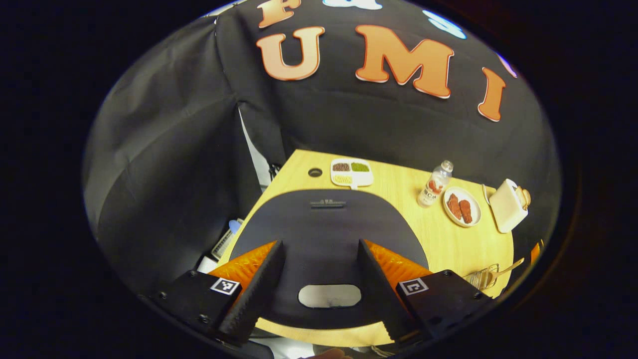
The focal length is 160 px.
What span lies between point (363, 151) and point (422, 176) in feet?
0.938

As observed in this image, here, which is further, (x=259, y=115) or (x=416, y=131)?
(x=259, y=115)

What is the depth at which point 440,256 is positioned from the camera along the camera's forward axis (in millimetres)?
295

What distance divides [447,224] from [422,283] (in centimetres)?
48.7

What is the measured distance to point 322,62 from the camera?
430 mm

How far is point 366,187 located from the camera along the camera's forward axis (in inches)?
20.51

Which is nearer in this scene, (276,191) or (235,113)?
(276,191)

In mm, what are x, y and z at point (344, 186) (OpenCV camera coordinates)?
(80, 22, 526)

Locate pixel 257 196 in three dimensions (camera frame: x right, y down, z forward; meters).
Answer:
(-0.541, 0.156, 1.310)

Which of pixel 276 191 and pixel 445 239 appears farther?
pixel 276 191

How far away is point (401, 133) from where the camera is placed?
0.518 m

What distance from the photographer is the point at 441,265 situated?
0.894ft

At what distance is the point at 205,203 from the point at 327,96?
83.1 cm

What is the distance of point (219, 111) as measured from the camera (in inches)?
24.02

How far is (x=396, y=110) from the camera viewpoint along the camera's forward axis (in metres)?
0.463

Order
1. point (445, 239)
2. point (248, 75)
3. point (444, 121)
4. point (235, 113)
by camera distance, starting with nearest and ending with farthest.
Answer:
point (445, 239) → point (444, 121) → point (248, 75) → point (235, 113)

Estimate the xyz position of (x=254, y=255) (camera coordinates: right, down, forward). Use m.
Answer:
(-0.055, 0.071, 0.114)

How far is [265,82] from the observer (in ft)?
2.019

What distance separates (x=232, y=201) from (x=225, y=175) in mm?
238

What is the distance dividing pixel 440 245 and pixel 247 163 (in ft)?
3.840

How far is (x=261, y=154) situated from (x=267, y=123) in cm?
26.3

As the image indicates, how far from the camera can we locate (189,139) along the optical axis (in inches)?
19.27

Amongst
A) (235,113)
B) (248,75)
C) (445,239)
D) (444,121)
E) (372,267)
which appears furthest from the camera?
(235,113)
